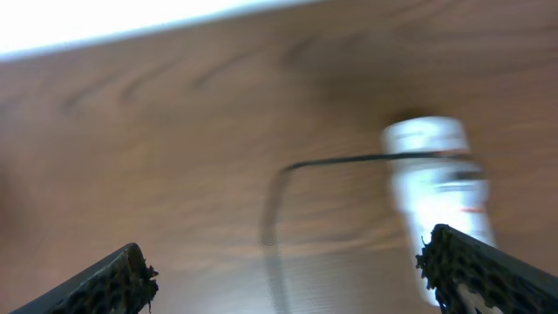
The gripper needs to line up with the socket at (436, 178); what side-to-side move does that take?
Right: 16.3 cm
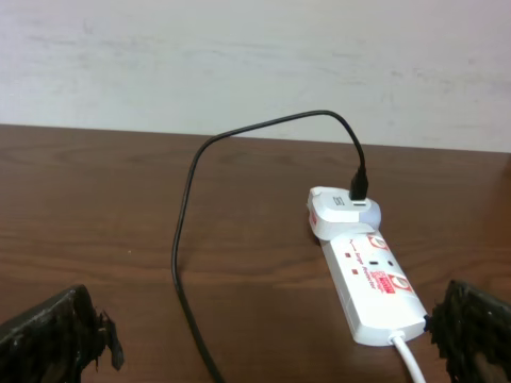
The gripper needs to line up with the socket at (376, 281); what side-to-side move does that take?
Right: 10.0 cm
